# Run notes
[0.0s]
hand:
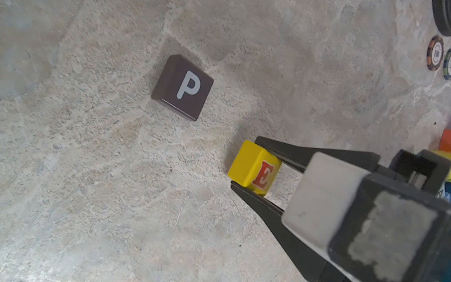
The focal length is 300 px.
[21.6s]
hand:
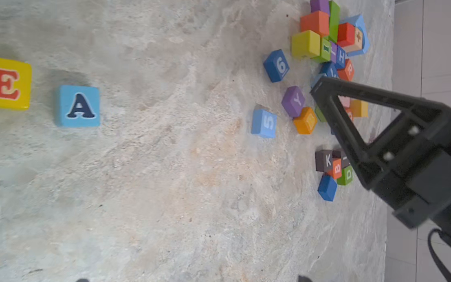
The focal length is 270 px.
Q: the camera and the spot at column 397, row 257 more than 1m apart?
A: no
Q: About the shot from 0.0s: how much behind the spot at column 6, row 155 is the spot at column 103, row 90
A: 0.023m
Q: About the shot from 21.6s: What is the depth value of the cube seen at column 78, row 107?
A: 0.188m
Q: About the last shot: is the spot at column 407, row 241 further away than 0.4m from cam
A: yes
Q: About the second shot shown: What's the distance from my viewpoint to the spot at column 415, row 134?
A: 0.200m
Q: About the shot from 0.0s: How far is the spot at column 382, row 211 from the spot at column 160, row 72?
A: 0.134m
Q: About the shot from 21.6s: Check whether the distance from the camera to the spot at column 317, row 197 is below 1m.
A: yes
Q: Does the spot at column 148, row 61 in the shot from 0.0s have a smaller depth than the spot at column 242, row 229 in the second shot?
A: yes
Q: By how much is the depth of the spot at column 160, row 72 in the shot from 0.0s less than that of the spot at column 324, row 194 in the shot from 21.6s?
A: 0.293m
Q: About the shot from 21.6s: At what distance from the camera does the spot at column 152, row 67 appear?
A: 0.251m
